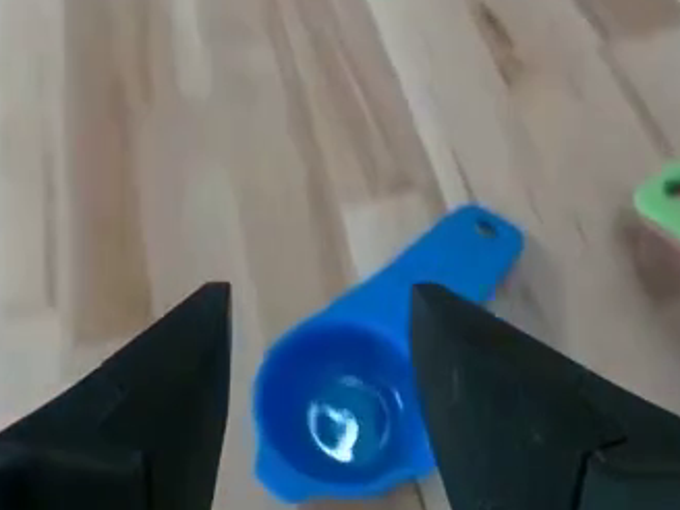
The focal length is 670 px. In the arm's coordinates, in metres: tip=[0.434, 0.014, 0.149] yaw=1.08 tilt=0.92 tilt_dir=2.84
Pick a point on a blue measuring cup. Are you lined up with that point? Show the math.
Blue measuring cup: at (338, 428)
Spot straight below the gripper: (398, 458)
Error right in the picture ≈ -0.020 m
Error up in the picture ≈ 0.012 m
Picture right, in the arm's axes = (cos(yaw), sin(yaw)) = (cos(1.08), sin(1.08)) = (0.471, 0.882)
Picture up, in the arm's axes = (-sin(yaw), cos(yaw)) = (-0.882, 0.471)
Move = error right × picture right + error up × picture up = -0.020 × (0.471, 0.882) + 0.012 × (-0.882, 0.471) = (-0.020, -0.012) m
Goal = tip + move = (0.434, 0.014) + (-0.020, -0.012) = (0.414, 0.002) m
Distance to move = √((-0.020)² + (-0.012)²) = 0.023 m
Lined up (within 0.02 m)? 0.023 ≥ 0.02, so no
